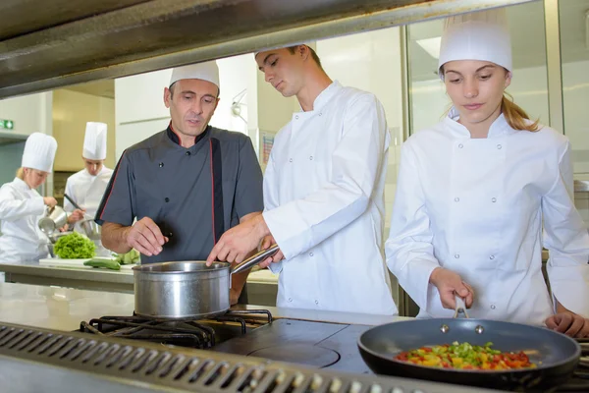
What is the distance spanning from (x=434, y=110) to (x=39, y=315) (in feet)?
9.55

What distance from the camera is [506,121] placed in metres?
1.38

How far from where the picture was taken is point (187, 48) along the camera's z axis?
3.23 ft

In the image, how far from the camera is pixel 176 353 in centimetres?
75

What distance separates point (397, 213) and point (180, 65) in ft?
2.50

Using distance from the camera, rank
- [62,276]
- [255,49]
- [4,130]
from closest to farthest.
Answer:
[255,49] < [62,276] < [4,130]

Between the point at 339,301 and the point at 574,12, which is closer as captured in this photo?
the point at 339,301

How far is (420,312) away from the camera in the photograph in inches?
54.6

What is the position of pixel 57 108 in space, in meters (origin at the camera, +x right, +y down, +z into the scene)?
(-3.05, -1.13, 6.53)

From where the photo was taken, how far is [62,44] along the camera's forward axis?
101 cm

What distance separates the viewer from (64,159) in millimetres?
6543

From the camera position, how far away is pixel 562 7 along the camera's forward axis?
3.08 metres

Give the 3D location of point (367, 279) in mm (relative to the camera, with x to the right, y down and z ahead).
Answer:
(220, 249, 1525)

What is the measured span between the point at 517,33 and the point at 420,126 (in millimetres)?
827

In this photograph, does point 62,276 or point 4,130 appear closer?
point 62,276

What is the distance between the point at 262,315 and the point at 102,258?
2196 millimetres

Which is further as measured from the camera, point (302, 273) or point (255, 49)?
point (302, 273)

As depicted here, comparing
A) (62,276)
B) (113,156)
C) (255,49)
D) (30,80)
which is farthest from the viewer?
(113,156)

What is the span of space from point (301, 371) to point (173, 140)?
1402mm

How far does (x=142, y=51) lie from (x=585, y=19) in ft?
9.94

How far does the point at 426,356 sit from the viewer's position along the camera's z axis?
2.40ft

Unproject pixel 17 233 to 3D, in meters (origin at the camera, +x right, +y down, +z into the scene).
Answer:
(-2.27, 0.30, 4.16)

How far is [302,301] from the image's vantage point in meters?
1.59
